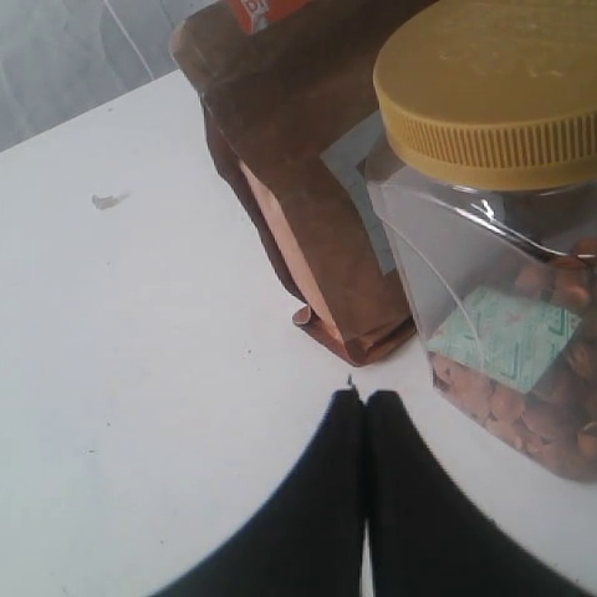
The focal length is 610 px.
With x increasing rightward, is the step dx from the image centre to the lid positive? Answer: yes
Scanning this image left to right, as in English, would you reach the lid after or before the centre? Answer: after
